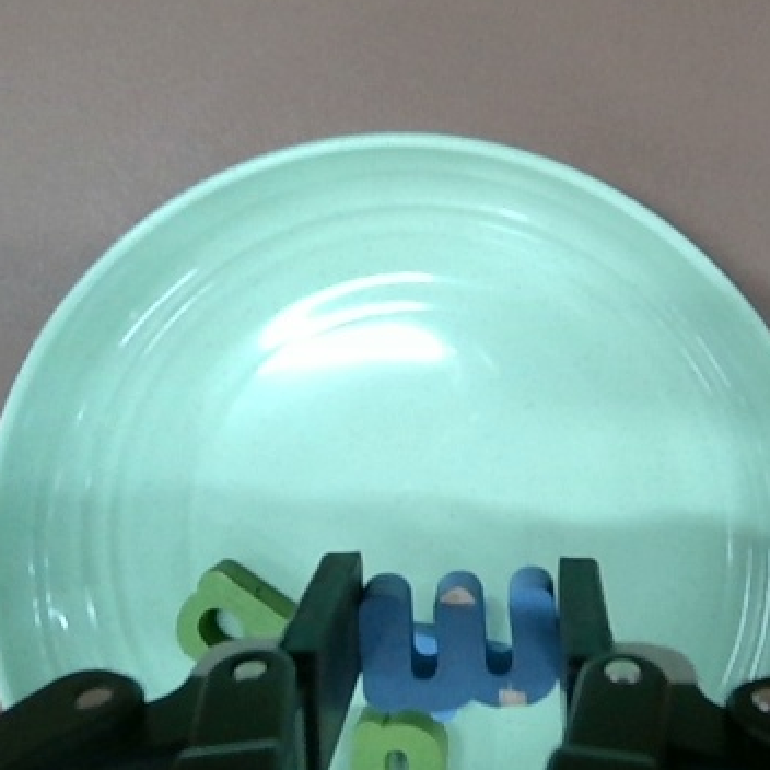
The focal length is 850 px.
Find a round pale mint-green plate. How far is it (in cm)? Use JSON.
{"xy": [432, 357], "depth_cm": 21.4}
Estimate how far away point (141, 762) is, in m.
0.105
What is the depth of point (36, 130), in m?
0.225
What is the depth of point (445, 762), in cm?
21.2
